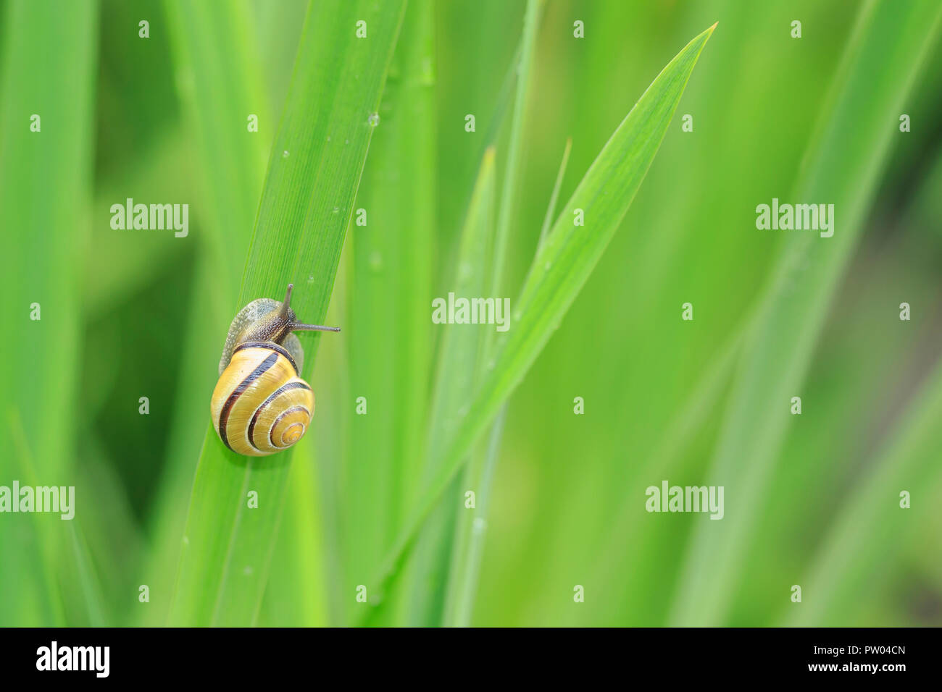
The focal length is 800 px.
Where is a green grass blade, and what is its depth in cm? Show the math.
Pixel: (565, 266)
Endpoints: (380, 582), (709, 28)
Apparent size = sqrt((709 - 380)^2 + (582 - 28)^2) = 644 px
True size ≈ 11.5 cm
Distance = focal length * true size / apparent size = 800 * 11.5 / 644 = 14.3 cm
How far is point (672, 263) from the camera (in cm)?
20.9
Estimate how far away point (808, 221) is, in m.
0.182
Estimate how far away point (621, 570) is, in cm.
20.9
